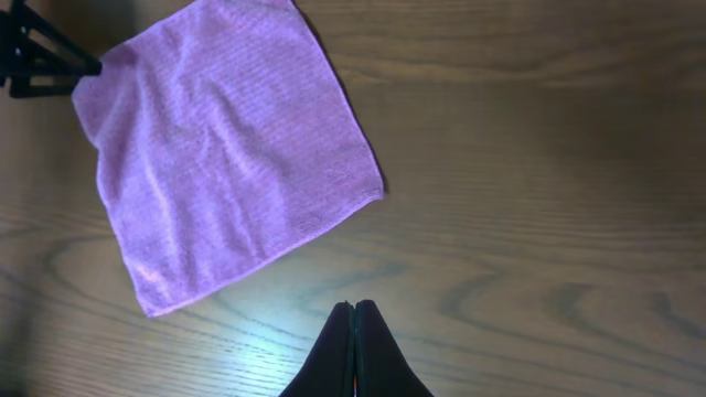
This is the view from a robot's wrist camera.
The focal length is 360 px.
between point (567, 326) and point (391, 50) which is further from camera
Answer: point (391, 50)
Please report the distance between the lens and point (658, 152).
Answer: 31.2 centimetres
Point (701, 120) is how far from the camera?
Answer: 30.9 centimetres
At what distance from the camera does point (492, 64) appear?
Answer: 34.5 centimetres
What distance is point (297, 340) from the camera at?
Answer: 34.4 centimetres
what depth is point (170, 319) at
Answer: 36.8 centimetres
